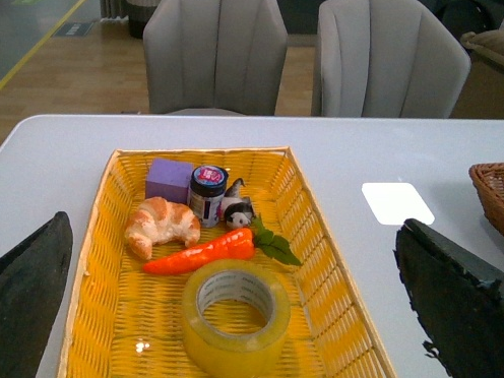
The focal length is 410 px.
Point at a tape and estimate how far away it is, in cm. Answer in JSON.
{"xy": [236, 358], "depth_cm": 36.3}
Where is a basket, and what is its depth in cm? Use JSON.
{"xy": [123, 306], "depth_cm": 44.5}
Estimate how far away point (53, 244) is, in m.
0.088
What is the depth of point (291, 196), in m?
0.565
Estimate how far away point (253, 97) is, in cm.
129.7
